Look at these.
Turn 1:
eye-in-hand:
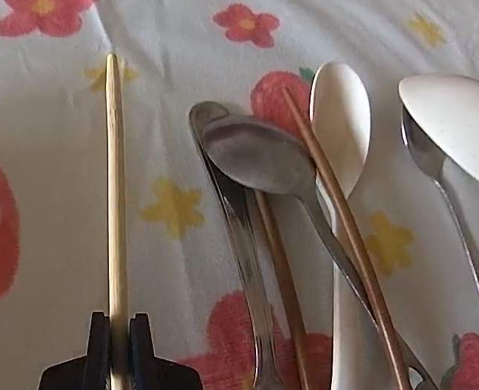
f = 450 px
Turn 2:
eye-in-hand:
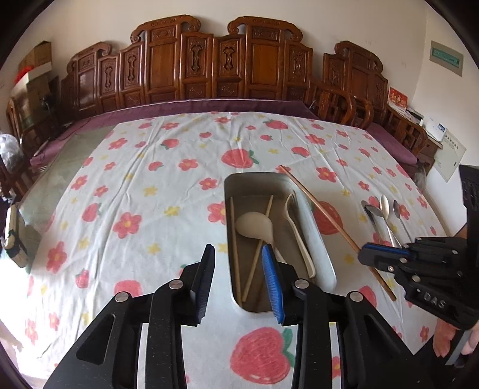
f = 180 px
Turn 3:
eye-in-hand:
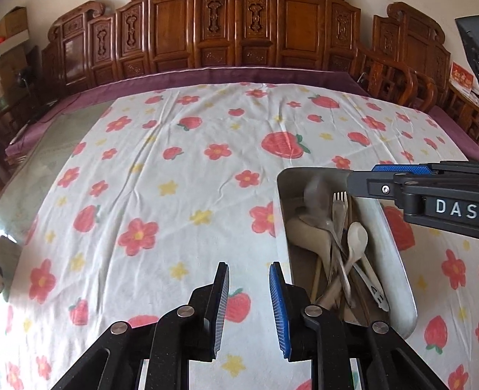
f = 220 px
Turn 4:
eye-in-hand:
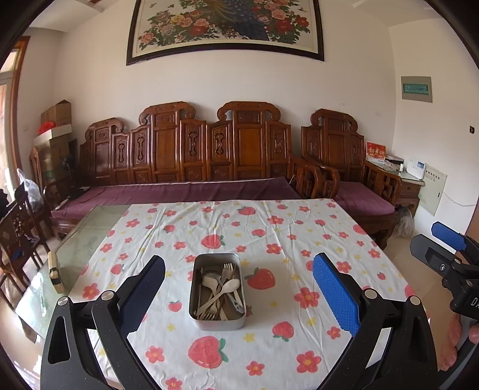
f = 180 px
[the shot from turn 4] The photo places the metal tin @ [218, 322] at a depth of 31.2 cm.
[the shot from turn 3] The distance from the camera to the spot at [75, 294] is 20.1 cm.
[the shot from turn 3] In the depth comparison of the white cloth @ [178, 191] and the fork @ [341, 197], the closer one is the fork.
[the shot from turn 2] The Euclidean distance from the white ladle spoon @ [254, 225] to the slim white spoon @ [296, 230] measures 6.6 cm.
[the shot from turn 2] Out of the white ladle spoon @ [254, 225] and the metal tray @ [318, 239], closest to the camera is the metal tray.
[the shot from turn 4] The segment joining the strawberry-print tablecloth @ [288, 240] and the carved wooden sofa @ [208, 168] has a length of 102.4 cm.
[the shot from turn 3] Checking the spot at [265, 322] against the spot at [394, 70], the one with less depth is the spot at [265, 322].
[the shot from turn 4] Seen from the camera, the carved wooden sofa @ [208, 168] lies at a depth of 146.8 cm.
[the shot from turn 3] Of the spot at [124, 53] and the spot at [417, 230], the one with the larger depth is the spot at [124, 53].
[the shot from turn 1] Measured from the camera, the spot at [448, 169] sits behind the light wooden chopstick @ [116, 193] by 6.0 cm.
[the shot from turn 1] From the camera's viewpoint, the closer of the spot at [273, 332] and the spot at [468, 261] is the spot at [273, 332].
